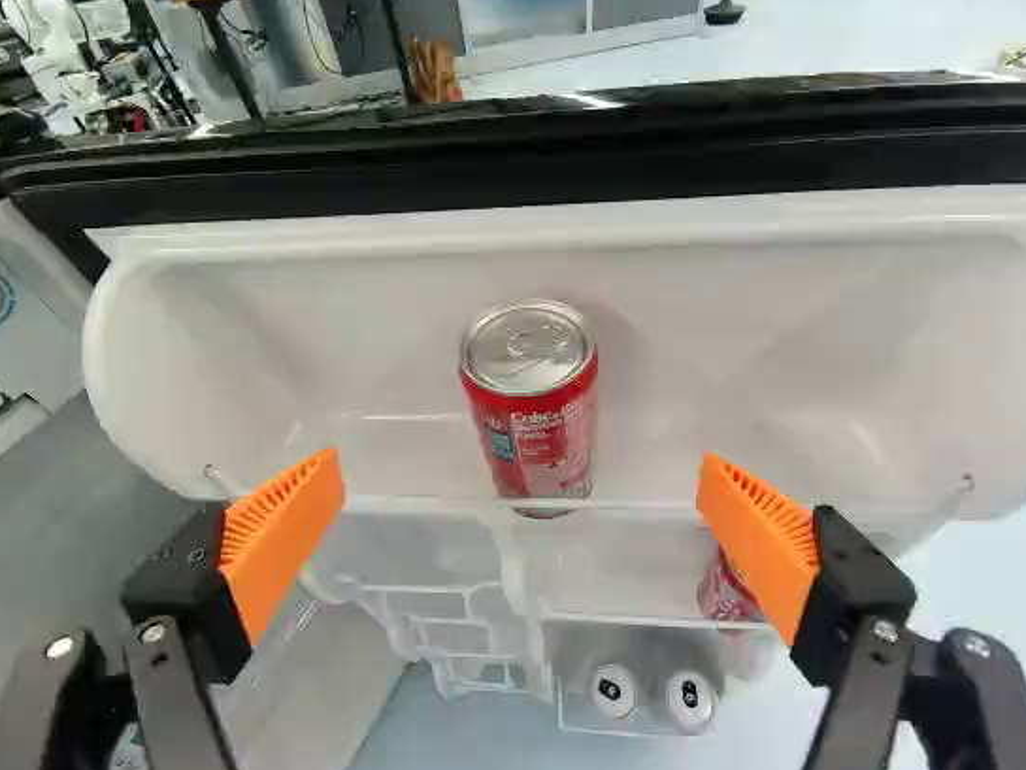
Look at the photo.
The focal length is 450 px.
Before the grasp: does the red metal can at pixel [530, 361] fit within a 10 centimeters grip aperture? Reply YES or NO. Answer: YES
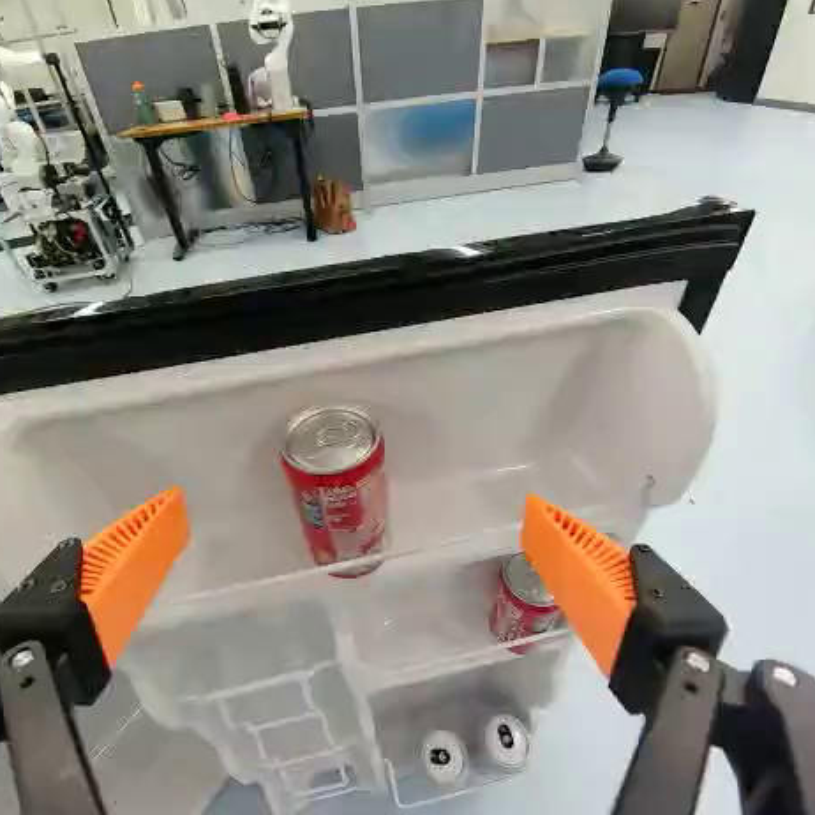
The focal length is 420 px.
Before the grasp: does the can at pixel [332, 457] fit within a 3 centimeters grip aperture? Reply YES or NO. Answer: NO
